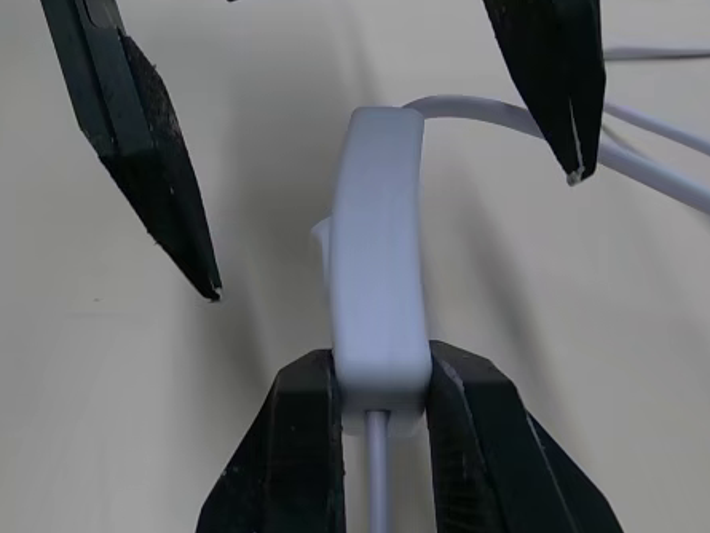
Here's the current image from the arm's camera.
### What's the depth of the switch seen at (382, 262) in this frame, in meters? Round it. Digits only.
0.10

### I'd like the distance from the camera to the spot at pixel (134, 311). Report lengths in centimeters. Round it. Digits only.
19

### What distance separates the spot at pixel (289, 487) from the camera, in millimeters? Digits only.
65

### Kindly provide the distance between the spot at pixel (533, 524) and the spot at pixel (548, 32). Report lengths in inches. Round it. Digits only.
4

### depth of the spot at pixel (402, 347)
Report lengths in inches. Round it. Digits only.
4

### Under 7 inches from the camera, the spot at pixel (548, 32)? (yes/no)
yes

